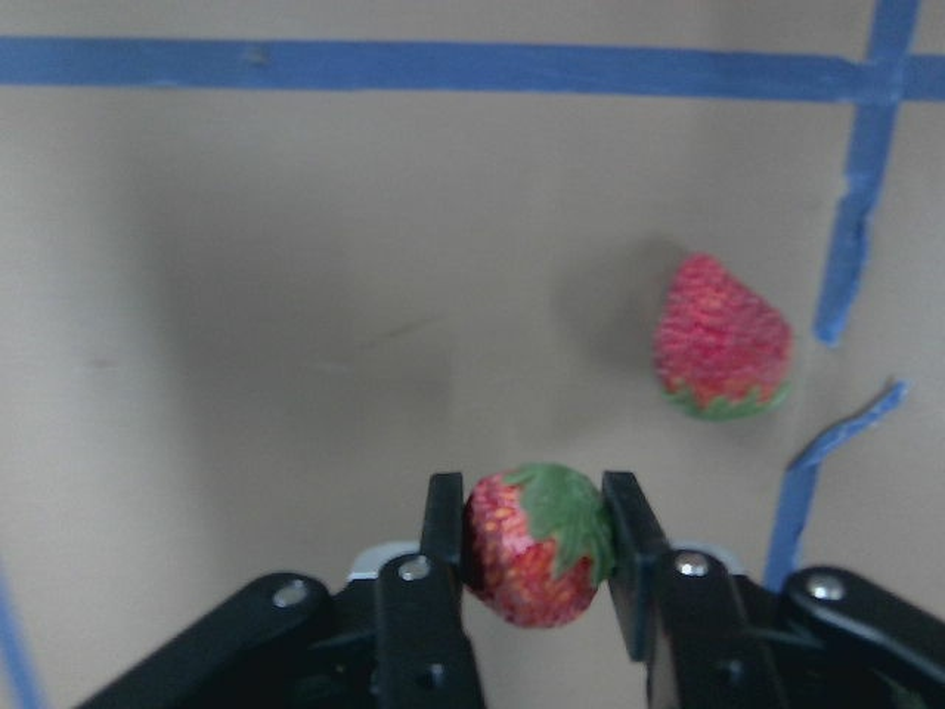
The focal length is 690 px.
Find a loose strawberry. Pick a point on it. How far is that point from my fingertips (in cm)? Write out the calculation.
Where the fingertips would meet: pixel (534, 519), depth ≈ 15.9 cm
Loose strawberry: pixel (721, 338), depth ≈ 15.2 cm
Forward = object depth - fingertip depth = 15.2 - 15.9 = -0.7 cm
Right of the fingertips ≈ 4.0 cm
Down from the fingertips ≈ -4.2 cm
Total distance = √(forward² + right² + down²) = √((-0.7)² + 4.0² + (-4.2)²) = 5.8 cm
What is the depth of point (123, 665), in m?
0.214
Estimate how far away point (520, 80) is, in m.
0.152
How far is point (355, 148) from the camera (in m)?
0.157
